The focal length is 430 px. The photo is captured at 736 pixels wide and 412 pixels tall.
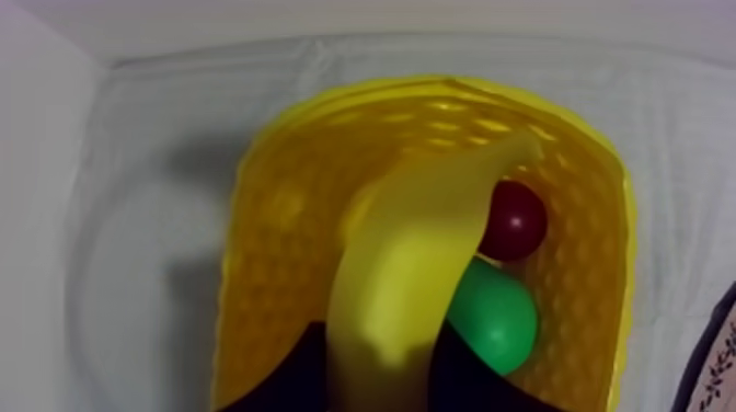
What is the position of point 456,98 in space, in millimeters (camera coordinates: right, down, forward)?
(46, -58, 211)

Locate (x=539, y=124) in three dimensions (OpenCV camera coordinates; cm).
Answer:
(9.1, -4.5, 20.9)

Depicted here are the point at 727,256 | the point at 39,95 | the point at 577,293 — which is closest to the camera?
the point at 577,293

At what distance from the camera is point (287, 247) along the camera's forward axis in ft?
0.78

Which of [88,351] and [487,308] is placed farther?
[88,351]

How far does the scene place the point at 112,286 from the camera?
1.117ft

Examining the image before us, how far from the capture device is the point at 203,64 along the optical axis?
360 mm

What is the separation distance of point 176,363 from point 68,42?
34.0 cm

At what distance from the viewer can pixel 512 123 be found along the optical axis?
21.7 centimetres

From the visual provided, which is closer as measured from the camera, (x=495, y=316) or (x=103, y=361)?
(x=495, y=316)

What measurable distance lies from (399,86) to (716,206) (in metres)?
0.31

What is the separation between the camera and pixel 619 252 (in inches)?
6.92

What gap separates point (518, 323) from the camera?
225 mm

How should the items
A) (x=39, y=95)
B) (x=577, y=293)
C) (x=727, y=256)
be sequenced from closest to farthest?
1. (x=577, y=293)
2. (x=727, y=256)
3. (x=39, y=95)

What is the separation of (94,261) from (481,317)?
0.35 metres

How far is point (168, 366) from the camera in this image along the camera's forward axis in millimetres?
321

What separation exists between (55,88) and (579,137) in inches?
18.12

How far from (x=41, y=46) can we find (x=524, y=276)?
0.47 m

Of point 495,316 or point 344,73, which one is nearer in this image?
point 495,316

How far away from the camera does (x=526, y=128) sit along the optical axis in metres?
0.21

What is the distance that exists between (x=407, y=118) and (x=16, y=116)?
0.36 metres

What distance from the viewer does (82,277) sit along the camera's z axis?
0.35m

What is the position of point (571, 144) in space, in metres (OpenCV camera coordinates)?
(0.105, -0.034, 0.199)
